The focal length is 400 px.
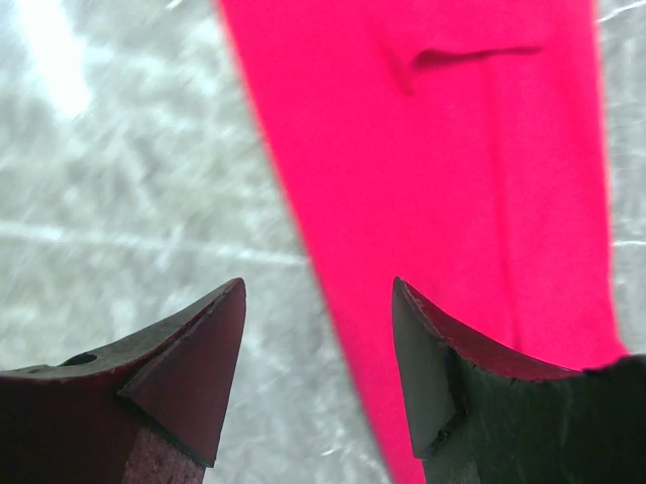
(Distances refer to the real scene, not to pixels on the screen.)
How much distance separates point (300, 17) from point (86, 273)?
0.200m

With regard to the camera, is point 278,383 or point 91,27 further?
point 278,383

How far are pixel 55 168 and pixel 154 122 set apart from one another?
0.061 meters

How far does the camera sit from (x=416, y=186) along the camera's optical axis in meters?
0.276

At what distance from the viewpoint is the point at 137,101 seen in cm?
22.7

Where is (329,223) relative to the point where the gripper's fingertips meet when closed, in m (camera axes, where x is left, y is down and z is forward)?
(-0.004, -0.029, 0.117)

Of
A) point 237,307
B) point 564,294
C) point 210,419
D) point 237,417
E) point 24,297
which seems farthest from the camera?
point 564,294

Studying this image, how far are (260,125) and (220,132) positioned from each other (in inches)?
0.98

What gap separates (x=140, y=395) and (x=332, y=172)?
205 millimetres

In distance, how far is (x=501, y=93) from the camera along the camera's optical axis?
0.904 ft

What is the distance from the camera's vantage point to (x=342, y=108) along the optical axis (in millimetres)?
250

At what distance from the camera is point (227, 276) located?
10.34 inches

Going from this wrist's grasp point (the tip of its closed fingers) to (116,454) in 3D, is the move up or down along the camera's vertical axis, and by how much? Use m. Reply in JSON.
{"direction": "down", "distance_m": 0.017}

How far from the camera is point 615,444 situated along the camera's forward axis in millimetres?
36

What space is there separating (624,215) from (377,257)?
229 mm

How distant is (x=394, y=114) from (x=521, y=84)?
0.322ft

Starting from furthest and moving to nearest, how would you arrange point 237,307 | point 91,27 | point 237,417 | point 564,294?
1. point 564,294
2. point 237,417
3. point 91,27
4. point 237,307

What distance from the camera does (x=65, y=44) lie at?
21.2 cm

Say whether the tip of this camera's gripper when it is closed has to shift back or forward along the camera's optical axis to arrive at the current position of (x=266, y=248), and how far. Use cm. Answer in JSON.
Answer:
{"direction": "forward", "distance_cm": 11.6}

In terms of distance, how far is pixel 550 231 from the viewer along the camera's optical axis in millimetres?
312

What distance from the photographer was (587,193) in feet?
1.029

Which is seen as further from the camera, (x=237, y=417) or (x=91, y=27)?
(x=237, y=417)

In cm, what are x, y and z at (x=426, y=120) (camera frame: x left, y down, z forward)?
(-6.4, -8.0, 26.7)

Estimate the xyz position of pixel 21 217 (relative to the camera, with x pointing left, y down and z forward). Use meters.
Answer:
(0.177, -0.013, 0.225)

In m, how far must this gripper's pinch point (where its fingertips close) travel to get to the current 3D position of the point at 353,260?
0.128

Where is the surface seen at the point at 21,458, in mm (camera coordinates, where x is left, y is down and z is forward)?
(38, 27, 48)

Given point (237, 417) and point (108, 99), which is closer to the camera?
point (108, 99)
